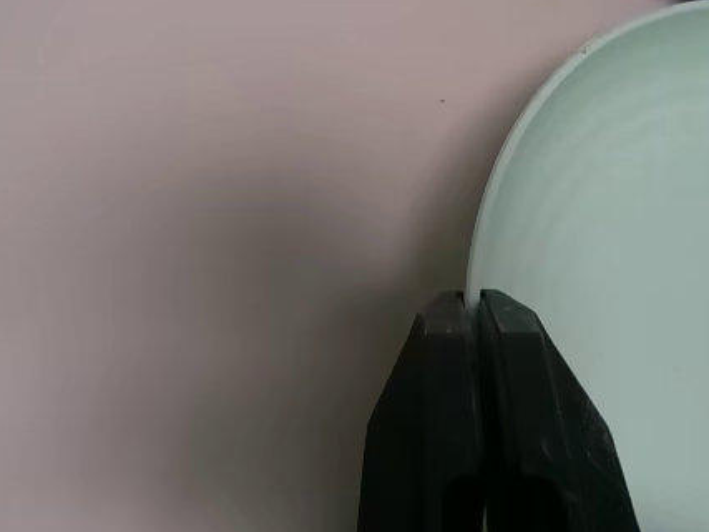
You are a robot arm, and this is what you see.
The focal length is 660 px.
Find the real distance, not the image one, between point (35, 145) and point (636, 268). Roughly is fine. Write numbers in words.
fifteen centimetres

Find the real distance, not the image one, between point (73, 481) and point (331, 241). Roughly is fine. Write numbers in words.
eight centimetres

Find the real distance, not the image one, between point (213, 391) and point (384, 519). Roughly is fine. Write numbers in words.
nine centimetres

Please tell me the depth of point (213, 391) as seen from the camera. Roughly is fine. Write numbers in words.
fifteen centimetres

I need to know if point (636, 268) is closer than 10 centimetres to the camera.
no

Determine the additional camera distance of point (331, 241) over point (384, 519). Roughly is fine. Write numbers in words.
nine centimetres

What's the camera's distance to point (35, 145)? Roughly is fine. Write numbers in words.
seventeen centimetres

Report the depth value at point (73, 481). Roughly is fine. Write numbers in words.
fifteen centimetres

